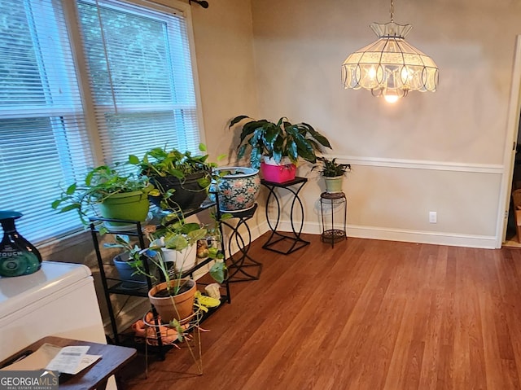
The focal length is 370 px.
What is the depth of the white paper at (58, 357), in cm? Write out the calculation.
Edges: (2, 369), (101, 356)
Physical span ≈ 31.1 cm
Apparent span = √((101 − 2)² + (369 − 356)²) = 100 px
Distance = focal length × physical span / apparent span = 370 × 31.1 / 100 = 115.1 cm
